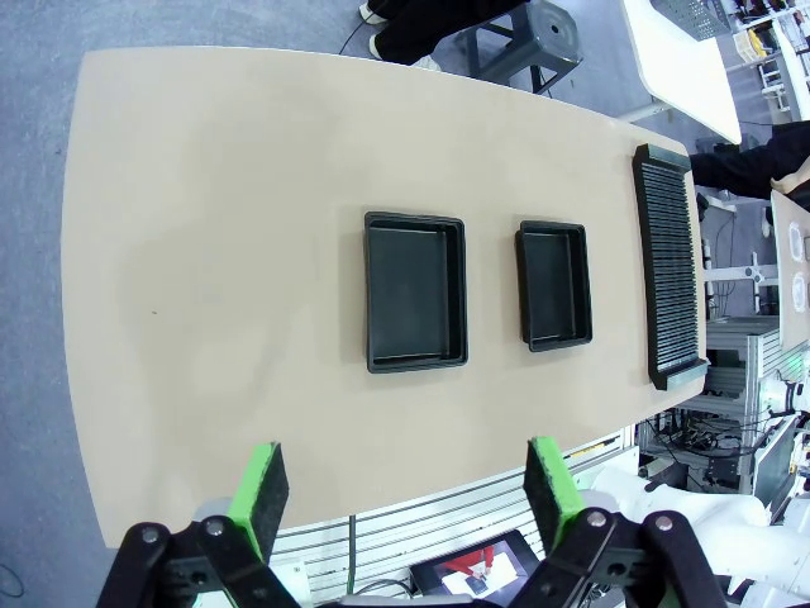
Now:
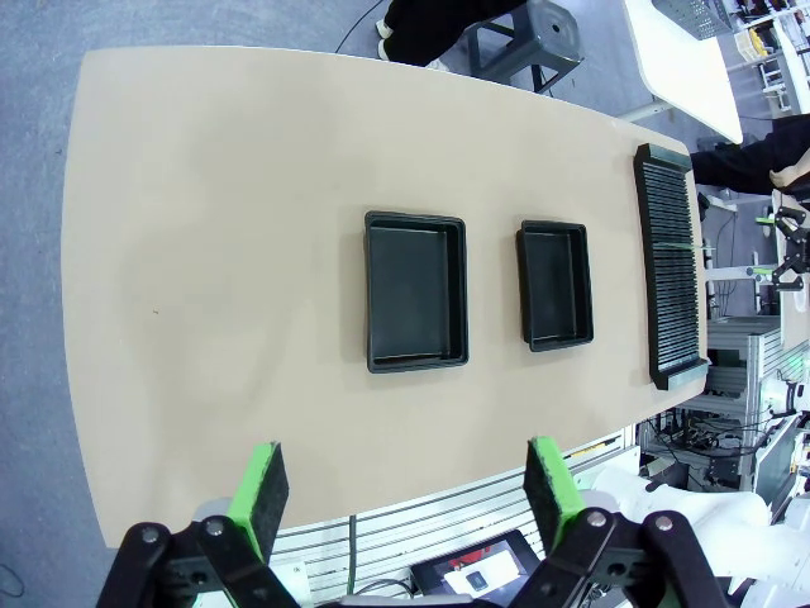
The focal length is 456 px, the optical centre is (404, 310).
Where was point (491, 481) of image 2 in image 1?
[491, 482]
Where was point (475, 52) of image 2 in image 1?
[474, 53]
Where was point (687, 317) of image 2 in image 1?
[687, 317]
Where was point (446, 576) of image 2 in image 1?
[445, 577]
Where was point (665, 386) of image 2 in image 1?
[664, 387]
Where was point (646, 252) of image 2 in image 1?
[644, 253]
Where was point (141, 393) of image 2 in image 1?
[140, 393]
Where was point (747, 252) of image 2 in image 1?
[746, 253]
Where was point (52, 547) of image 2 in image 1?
[52, 548]
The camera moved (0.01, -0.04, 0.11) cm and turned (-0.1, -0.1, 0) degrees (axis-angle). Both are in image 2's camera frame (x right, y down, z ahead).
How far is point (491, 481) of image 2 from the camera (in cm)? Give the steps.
Same point in image 1: (491, 482)
Lens distortion: too large to triangulate
Estimated depth ≈ 80.5 cm
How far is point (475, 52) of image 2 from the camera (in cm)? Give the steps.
Same point in image 1: (474, 53)
Lens distortion: too large to triangulate
Estimated depth ≈ 159.7 cm
